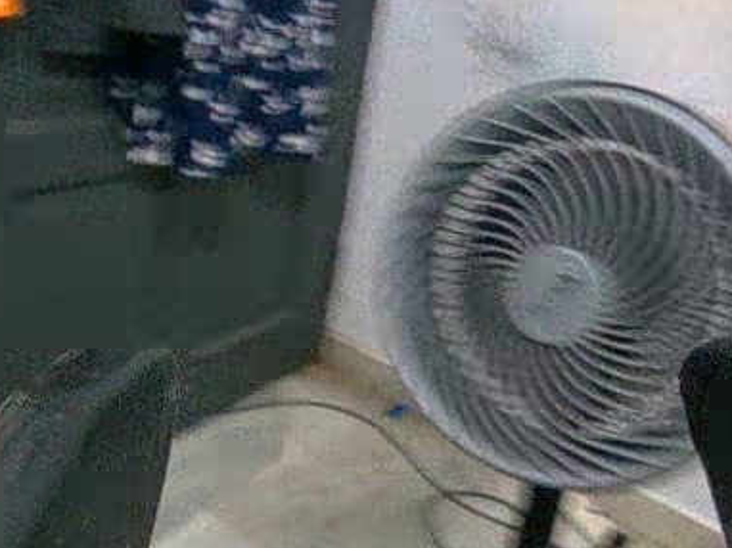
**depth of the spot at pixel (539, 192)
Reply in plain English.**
In camera coordinates, the spot at pixel (539, 192) has a depth of 489 millimetres.

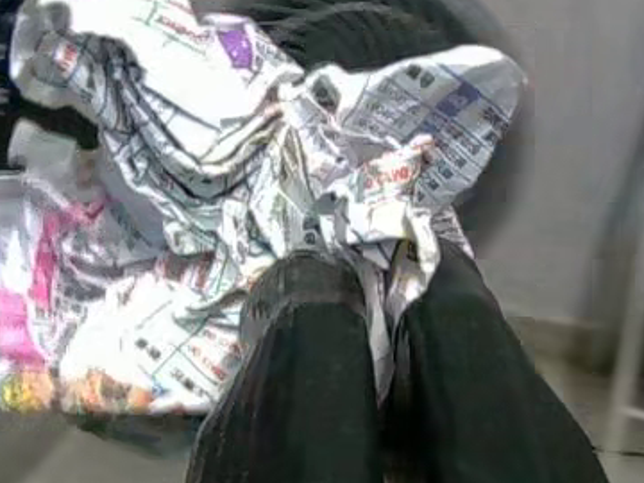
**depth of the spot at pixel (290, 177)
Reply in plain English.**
In camera coordinates, the spot at pixel (290, 177) has a depth of 104 millimetres.

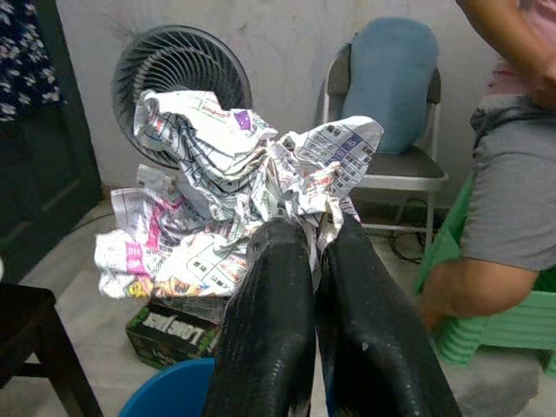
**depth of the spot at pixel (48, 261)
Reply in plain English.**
In camera coordinates, the spot at pixel (48, 261) has a depth of 1165 millimetres.

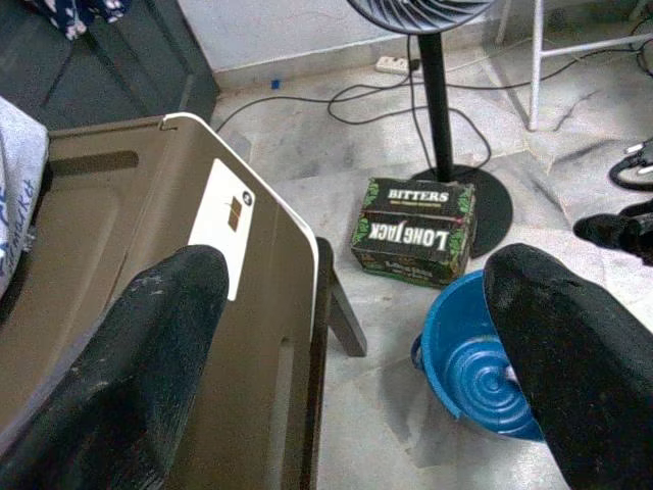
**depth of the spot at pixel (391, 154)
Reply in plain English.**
In camera coordinates, the spot at pixel (391, 154) has a depth of 1128 millimetres.

